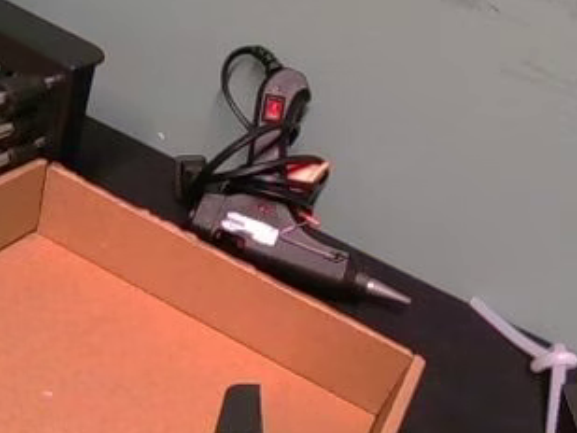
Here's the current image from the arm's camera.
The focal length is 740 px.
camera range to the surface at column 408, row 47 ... 38.3 cm.
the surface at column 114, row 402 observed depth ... 30.3 cm.
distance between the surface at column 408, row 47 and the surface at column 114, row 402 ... 22.3 cm.
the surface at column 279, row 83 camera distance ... 39.9 cm.
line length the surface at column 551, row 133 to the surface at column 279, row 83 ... 14.8 cm.
